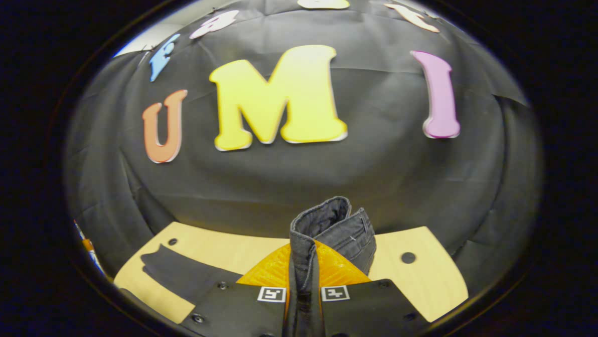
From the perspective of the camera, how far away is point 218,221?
1.716ft

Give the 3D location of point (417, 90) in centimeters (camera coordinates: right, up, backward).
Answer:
(31.9, 24.7, -30.1)

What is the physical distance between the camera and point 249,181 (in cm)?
44.3

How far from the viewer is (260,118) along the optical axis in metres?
0.379

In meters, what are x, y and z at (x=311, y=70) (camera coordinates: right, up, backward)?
(0.028, 0.271, -0.325)

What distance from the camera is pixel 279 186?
43.7 cm

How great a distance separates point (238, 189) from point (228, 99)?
296 mm

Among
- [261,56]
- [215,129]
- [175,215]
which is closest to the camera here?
[261,56]

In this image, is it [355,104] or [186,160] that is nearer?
[355,104]

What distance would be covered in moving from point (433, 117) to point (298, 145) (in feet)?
1.299

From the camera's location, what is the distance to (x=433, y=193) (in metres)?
0.404

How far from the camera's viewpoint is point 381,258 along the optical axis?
347mm

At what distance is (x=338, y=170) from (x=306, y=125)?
14.8 cm

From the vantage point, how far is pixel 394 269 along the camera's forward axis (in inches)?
11.50

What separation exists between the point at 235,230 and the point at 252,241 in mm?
87

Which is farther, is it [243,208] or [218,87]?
[243,208]

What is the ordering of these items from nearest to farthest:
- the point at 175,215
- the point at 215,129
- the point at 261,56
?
the point at 261,56, the point at 215,129, the point at 175,215

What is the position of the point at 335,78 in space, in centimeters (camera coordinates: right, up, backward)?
(8.6, 24.9, -32.6)

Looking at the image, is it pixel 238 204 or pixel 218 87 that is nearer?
pixel 218 87

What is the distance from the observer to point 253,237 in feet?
1.693

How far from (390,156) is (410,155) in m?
0.069

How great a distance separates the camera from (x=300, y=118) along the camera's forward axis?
1.208 feet

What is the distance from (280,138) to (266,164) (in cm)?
8.5
